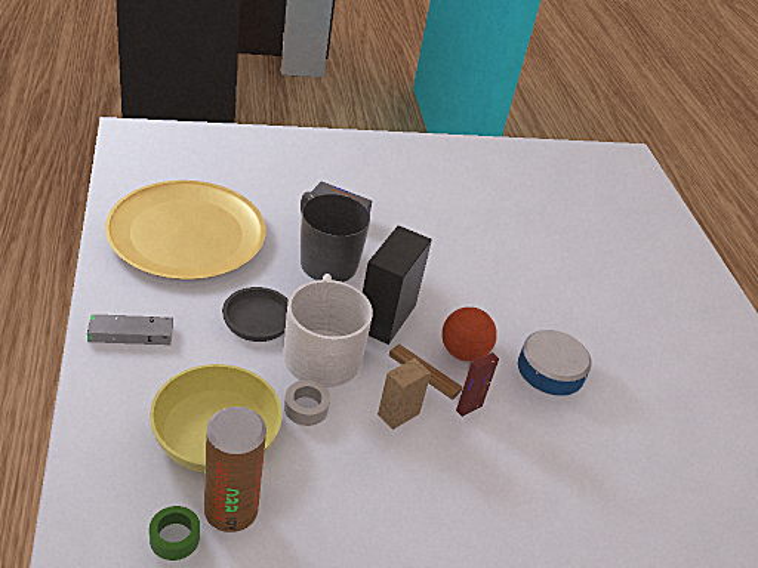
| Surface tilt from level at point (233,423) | 0° |
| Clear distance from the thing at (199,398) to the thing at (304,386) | 1.3 cm |
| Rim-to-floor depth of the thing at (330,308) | 7.9 cm |
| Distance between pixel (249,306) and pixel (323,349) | 16.1 cm |
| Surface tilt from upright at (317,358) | 1° |
